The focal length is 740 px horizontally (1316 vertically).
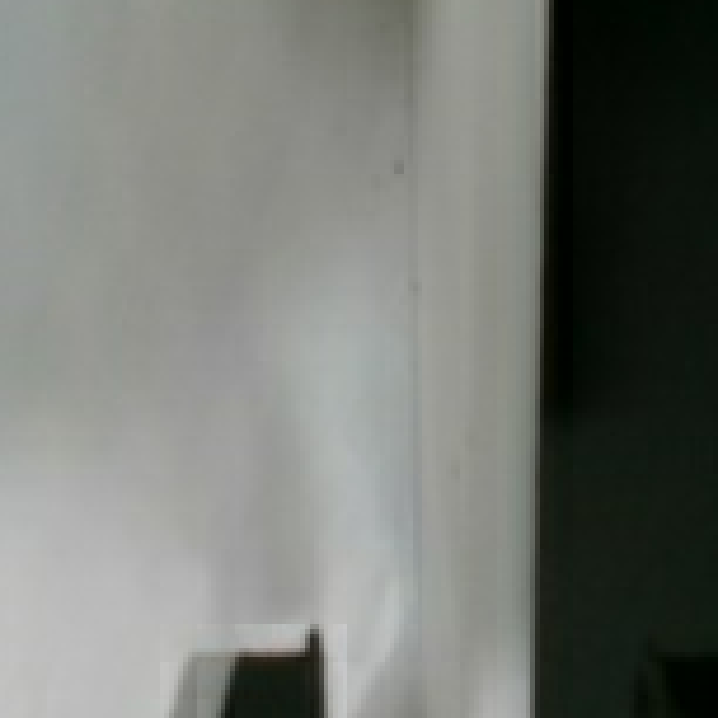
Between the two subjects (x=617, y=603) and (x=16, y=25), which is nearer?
(x=16, y=25)

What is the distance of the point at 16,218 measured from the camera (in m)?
0.082

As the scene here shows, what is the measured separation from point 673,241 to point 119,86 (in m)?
0.070

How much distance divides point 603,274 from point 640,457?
1.7 centimetres

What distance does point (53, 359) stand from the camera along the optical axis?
8.5cm

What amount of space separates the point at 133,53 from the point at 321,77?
0.068 ft

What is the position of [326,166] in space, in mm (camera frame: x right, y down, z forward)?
(-4, -13, 90)

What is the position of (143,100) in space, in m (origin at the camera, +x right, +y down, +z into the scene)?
(-0.024, -0.016, 0.086)

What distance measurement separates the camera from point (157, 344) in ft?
0.302

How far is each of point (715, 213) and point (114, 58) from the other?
0.249ft

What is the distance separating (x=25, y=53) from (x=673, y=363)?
0.274ft

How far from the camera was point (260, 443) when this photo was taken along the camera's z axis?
9.5 centimetres

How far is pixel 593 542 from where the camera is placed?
10.4 centimetres

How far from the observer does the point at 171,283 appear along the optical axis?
0.091 meters

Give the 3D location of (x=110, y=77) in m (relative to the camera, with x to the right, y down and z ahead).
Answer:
(-0.027, -0.018, 0.085)

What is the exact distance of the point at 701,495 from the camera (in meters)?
0.105

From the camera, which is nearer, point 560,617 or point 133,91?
point 133,91

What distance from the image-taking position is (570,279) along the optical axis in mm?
93

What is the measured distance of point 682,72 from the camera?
0.091 metres
